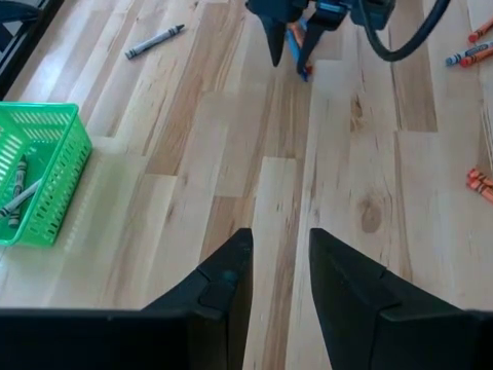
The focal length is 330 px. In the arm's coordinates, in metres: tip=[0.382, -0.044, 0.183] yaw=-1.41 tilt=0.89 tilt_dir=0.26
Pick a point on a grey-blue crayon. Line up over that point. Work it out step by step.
Grey-blue crayon: at (175, 30)
Going straight down, the gripper lands at: (297, 329)
Gap right in the picture ≈ -0.140 m
Gap up in the picture ≈ 0.380 m
Picture right, in the arm's axes = (cos(yaw), sin(yaw)) = (cos(-1.41), sin(-1.41)) = (0.160, -0.987)
Picture up, in the arm's axes = (-sin(yaw), cos(yaw)) = (0.987, 0.160)
Move = gap right × picture right + gap up × picture up = -0.140 × (0.160, -0.987) + 0.380 × (0.987, 0.160) = (0.353, 0.199) m
Goal = tip + move = (0.382, -0.044) + (0.353, 0.199) = (0.735, 0.155) m
Length of the move = √(0.353² + 0.199²) = 0.405 m
Lined up before the move (within 0.02 m)? 0.405 ≥ 0.02, so no
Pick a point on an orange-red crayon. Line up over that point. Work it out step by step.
Orange-red crayon: at (473, 36)
Going straight down, the gripper lands at: (297, 329)
Gap right in the picture ≈ 0.228 m
Gap up in the picture ≈ 0.309 m
Picture right, in the arm's axes = (cos(yaw), sin(yaw)) = (cos(-1.41), sin(-1.41)) = (0.160, -0.987)
Picture up, in the arm's axes = (-sin(yaw), cos(yaw)) = (0.987, 0.160)
Move = gap right × picture right + gap up × picture up = 0.228 × (0.160, -0.987) + 0.309 × (0.987, 0.160) = (0.341, -0.176) m
Goal = tip + move = (0.382, -0.044) + (0.341, -0.176) = (0.723, -0.220) m
Length of the move = √(0.341² + (-0.176)²) = 0.384 m
Lined up before the move (within 0.02 m)? 0.384 ≥ 0.02, so no
